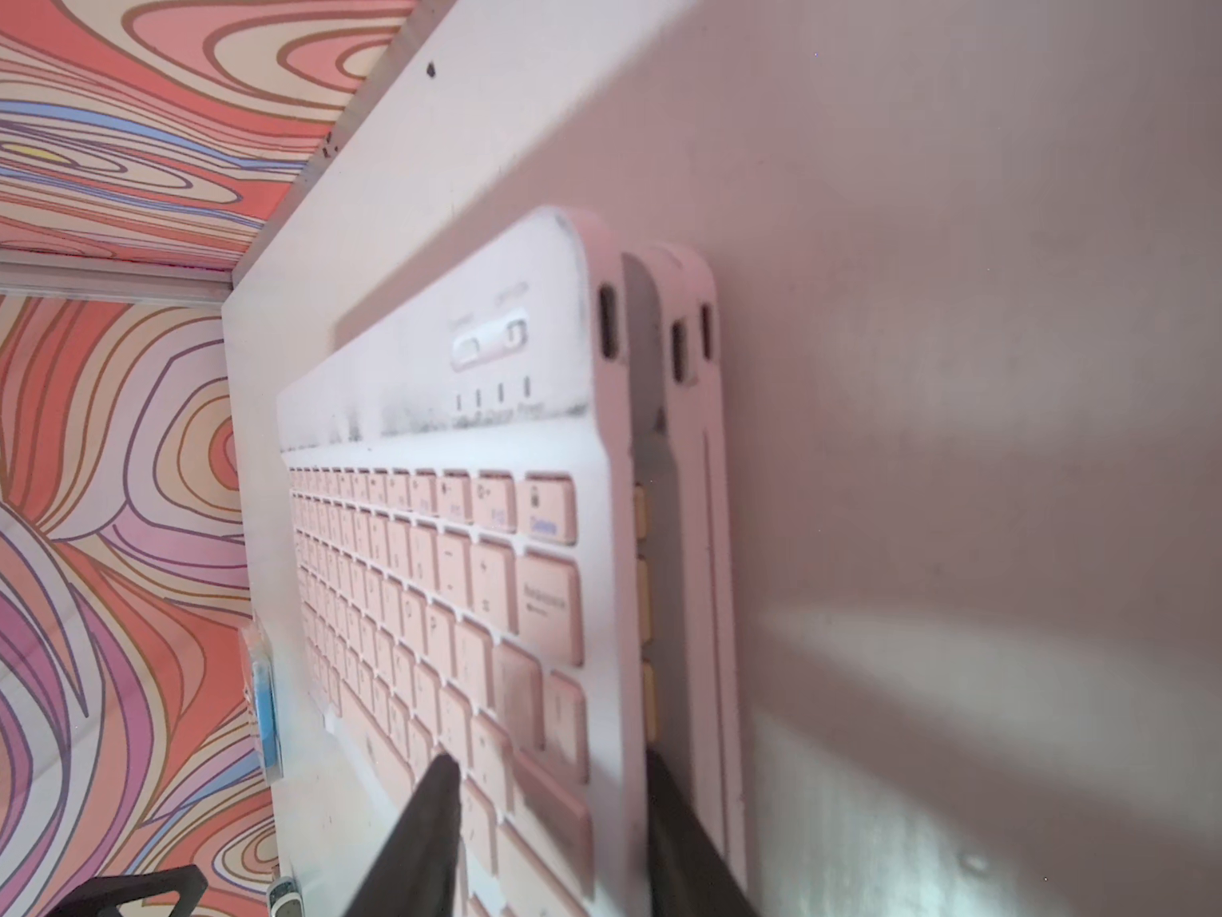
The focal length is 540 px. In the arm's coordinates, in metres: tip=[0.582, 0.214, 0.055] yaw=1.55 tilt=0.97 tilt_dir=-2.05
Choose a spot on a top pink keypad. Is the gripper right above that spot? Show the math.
Top pink keypad: pixel (465, 597)
Going straight down, the gripper lands at: (545, 784)
Gap right in the picture ≈ -0.027 m
Gap up in the picture ≈ 0.025 m
Picture right, in the arm's axes = (cos(yaw), sin(yaw)) = (cos(1.55), sin(1.55)) = (0.021, 1.000)
Picture up, in the arm's axes = (-sin(yaw), cos(yaw)) = (-1.000, 0.021)
Move = gap right × picture right + gap up × picture up = -0.027 × (0.021, 1.000) + 0.025 × (-1.000, 0.021) = (-0.026, -0.026) m
Target = tip + move = (0.582, 0.214) + (-0.026, -0.026) = (0.556, 0.188) m
Length of the move = √((-0.026)² + (-0.026)²) = 0.037 m
Lined up (within 0.02 m)? 0.037 ≥ 0.02, so no
